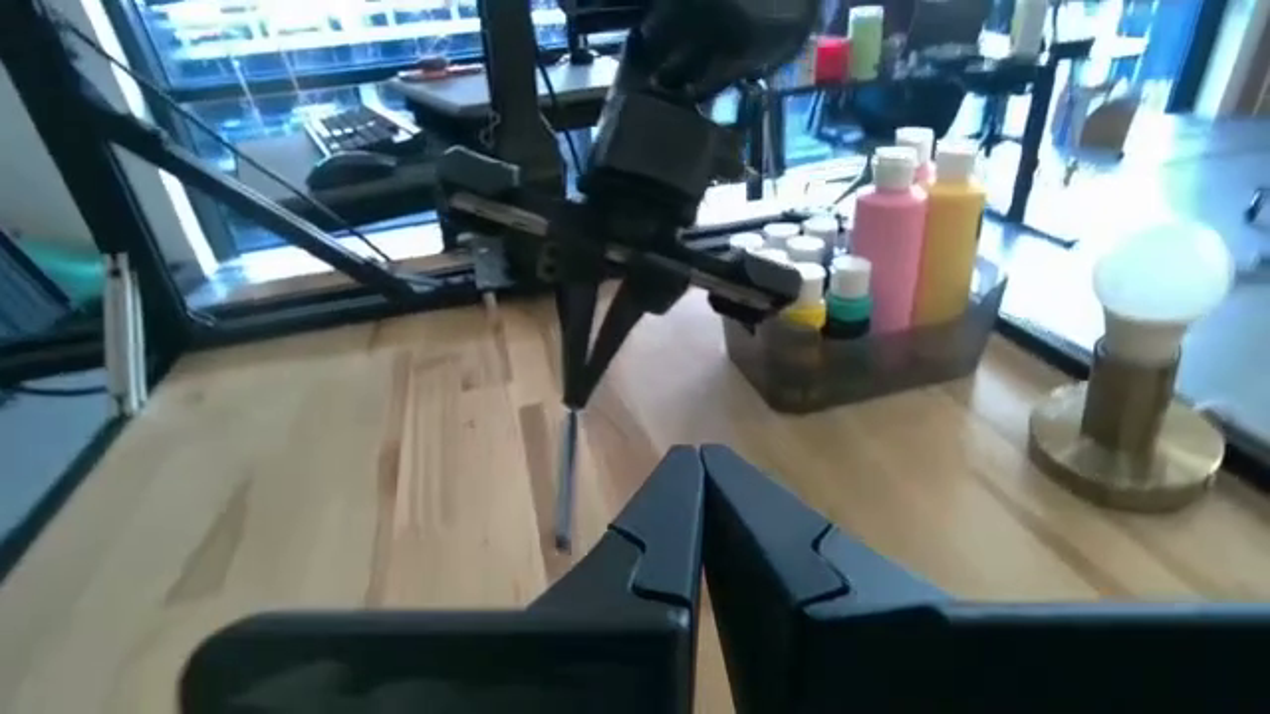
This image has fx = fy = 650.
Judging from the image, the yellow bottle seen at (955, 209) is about 0.13 meters long.
